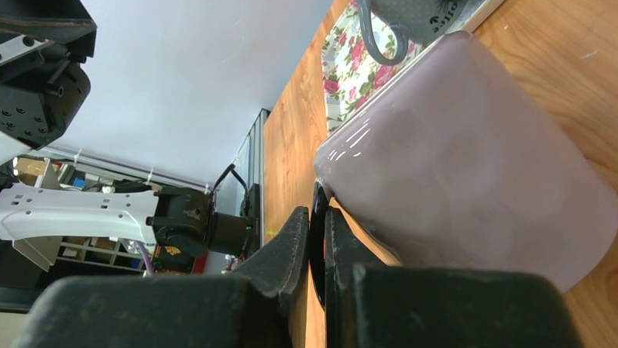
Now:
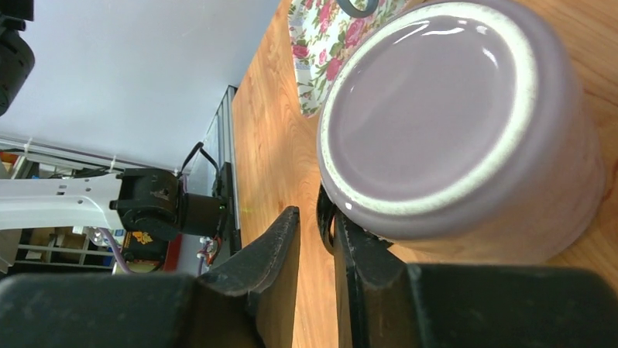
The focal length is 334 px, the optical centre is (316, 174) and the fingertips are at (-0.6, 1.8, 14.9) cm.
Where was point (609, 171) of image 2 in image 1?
out of view
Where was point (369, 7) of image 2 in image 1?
[397, 56]
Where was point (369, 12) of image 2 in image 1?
[398, 60]
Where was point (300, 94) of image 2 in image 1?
[329, 128]
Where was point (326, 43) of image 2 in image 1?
[356, 80]
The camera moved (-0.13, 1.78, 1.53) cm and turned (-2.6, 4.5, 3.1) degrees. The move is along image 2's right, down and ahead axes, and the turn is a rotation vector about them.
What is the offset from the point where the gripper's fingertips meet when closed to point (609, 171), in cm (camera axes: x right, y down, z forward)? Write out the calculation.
Same point in image 1: out of view, so can't triangulate
Estimated depth ≈ 13.3 cm
Right of the camera = (x − centre x) × depth / focal length = (609 − 316) × 13.3 / 334 = 11.7 cm
Down from the camera = (y − centre y) × depth / focal length = (171 − 174) × 13.3 / 334 = -0.1 cm
Offset = (right, down, depth) − fingertips = (11.7, -0.1, 13.3) − (-0.6, 1.8, 14.9) = (12.3, -1.9, -1.6) cm
Between the fingers? no
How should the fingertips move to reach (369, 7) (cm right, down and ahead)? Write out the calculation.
Same point in image 1: (397, 56)
Lens distortion: small
With the camera's turn undone = (397, 56) rotated by (2.6, -4.5, -3.1) degrees = (364, 37)
Disparity in y = 37 − 7 = 30 px
Pixels from centre = 37 − 174 = -137 px
Depth = (focal length × move down − pixels from centre × move ahead) / disparity = (334 × 1.78 − (-137) × 1.53) / 30 = (594.52 − (-209.61)) / 30 = 804.13 / 30 = 26.8 cm
Right of the camera ≈ 4.3 cm
Down from the camera ≈ -13.6 cm
Offset = (right, down, depth) − fingertips = (4.3, -13.6, 26.8) − (-0.6, 1.8, 14.9) = (4.9, -15.4, 11.9) cm
Between the fingers? no
